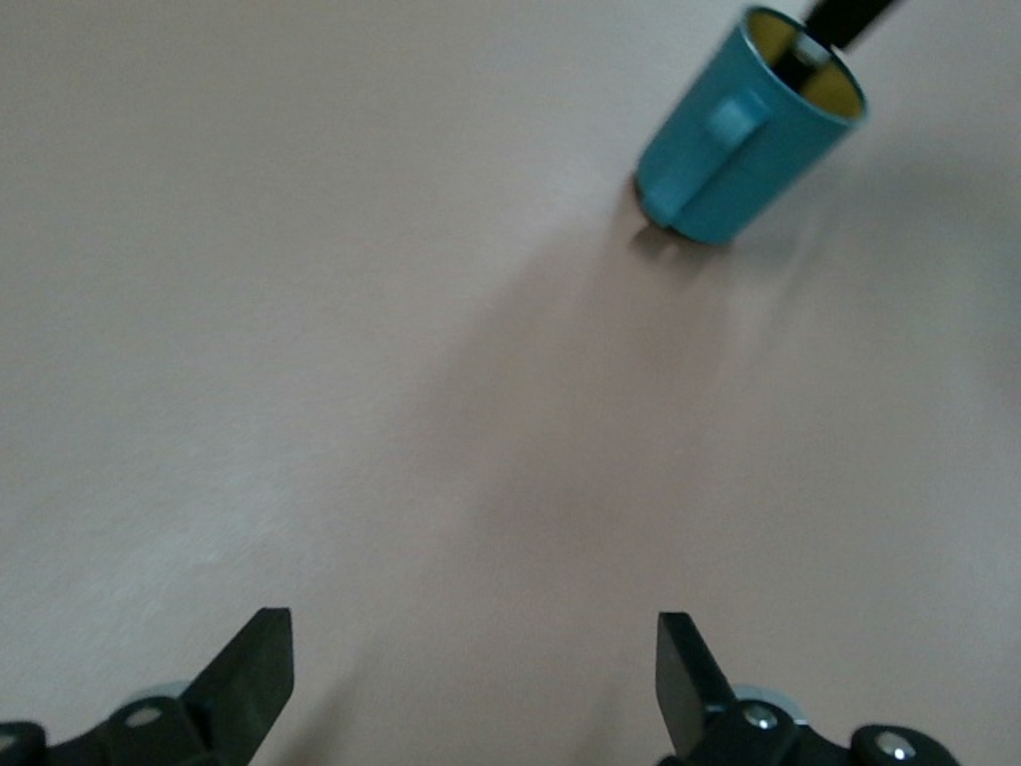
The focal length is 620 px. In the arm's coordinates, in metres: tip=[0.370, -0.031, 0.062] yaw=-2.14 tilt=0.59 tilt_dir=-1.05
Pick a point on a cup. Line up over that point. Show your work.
Cup: at (742, 134)
Where the gripper would land: (429, 637)
Error right in the image ≈ 0.126 m
Error up in the image ≈ 0.216 m
Image right, in the arm's axes = (cos(yaw), sin(yaw)) = (cos(-2.14), sin(-2.14)) = (-0.539, -0.842)
Image up, in the arm's axes = (-sin(yaw), cos(yaw)) = (0.842, -0.539)
Move = error right · image right + error up · image up = 0.126 · (-0.539, -0.842) + 0.216 · (0.842, -0.539) = (0.114, -0.223) m
Goal = tip + move = (0.370, -0.031) + (0.114, -0.223) = (0.484, -0.254) m
Distance to move = √(0.114² + (-0.223)²) = 0.250 m
Lined up before the move (within 0.02 m)? 0.250 ≥ 0.02, so no
